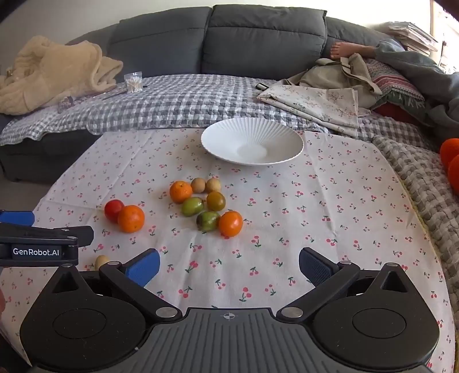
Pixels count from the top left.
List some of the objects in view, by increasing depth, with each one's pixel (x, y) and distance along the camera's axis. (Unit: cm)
1. red tomato: [231, 223]; 29.2 cm
2. green fruit: [206, 221]; 29.9 cm
3. red tomato: [112, 209]; 30.7 cm
4. green fruit: [192, 206]; 32.2 cm
5. green fruit: [215, 201]; 33.2 cm
6. floral cloth: [340, 198]; 35.9 cm
7. white plate: [248, 141]; 49.3 cm
8. floral cloth: [337, 110]; 56.6 cm
9. khaki fabric bag: [352, 72]; 63.5 cm
10. gray sofa: [255, 41]; 81.0 cm

